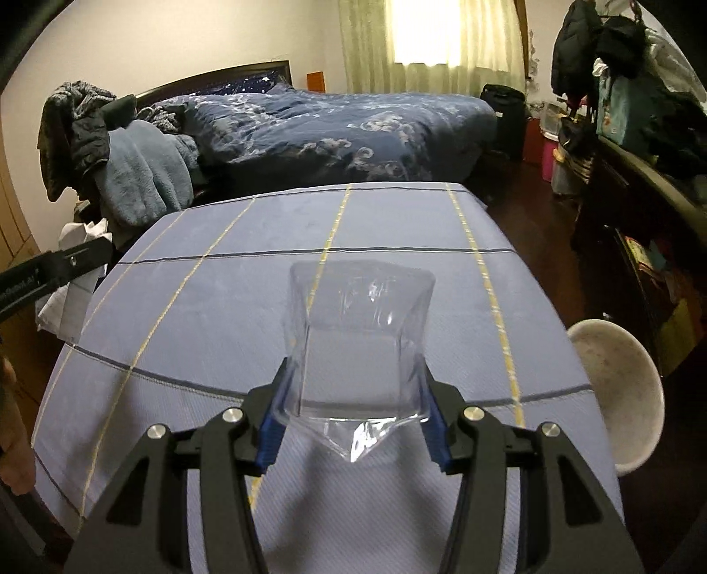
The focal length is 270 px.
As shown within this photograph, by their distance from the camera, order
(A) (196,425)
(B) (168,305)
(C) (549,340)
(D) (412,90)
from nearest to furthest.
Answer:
(A) (196,425)
(C) (549,340)
(B) (168,305)
(D) (412,90)

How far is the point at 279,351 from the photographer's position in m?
0.193

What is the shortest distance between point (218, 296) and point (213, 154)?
0.631 metres

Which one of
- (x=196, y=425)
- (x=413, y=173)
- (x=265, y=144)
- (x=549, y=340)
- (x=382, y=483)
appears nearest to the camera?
(x=382, y=483)

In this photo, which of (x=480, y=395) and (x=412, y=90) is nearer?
(x=480, y=395)

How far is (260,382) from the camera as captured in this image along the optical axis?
174 mm

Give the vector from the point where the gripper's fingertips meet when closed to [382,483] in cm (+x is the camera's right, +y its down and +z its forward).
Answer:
(1.4, 6.8, -0.7)

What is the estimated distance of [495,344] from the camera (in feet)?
0.593

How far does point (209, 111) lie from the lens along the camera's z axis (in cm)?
60.3

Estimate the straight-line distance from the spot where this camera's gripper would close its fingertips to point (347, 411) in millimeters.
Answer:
24

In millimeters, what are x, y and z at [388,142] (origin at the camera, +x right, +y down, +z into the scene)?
(66, -296, 471)

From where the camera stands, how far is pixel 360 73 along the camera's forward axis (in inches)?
96.99

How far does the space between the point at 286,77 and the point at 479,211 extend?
9.792ft

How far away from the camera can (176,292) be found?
0.254 m

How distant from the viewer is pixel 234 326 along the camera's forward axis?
21.3 cm

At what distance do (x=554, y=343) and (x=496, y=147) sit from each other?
8.649 ft

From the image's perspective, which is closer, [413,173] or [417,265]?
[417,265]

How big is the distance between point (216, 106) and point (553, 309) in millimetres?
953

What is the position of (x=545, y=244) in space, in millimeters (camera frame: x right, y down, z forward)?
(970, -247, 1115)

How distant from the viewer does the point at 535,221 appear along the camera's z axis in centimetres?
127.8

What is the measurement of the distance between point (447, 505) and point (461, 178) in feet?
4.343

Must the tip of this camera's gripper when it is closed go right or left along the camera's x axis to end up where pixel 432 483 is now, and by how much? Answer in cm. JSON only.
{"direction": "right", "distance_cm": 4.2}

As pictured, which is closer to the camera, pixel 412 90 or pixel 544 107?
pixel 544 107

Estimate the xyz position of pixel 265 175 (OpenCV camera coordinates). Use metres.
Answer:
(-0.217, -0.286, 0.593)

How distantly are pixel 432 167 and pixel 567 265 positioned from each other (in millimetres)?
908

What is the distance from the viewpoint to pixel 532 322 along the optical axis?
0.624ft

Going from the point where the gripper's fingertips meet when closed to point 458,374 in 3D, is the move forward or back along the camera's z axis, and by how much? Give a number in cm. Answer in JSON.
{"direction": "forward", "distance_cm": 3.8}
